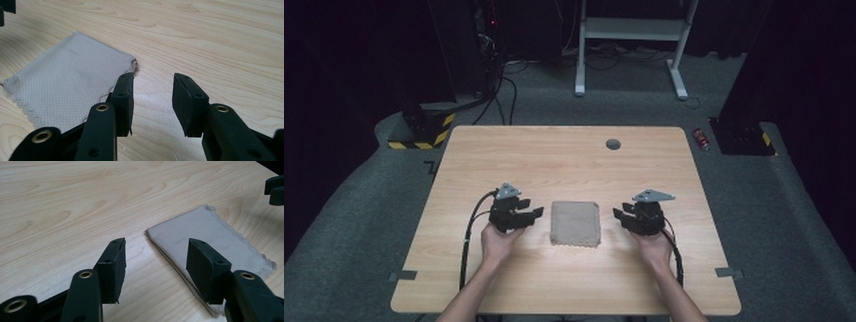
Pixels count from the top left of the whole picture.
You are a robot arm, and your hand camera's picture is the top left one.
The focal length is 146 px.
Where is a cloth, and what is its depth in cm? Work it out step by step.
Position in the image: (67, 87)
Endpoints: (24, 113), (119, 50)
Size in pixels = sqrt((119 - 24)^2 + (113 - 50)^2) = 114 px
Real size ≈ 13.4 cm
Depth = focal length * real size / size in pixels = 146 * 13.4 / 114 = 17.2 cm
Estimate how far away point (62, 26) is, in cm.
25.5
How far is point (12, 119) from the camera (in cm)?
16.2
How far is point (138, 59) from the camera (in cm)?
19.1
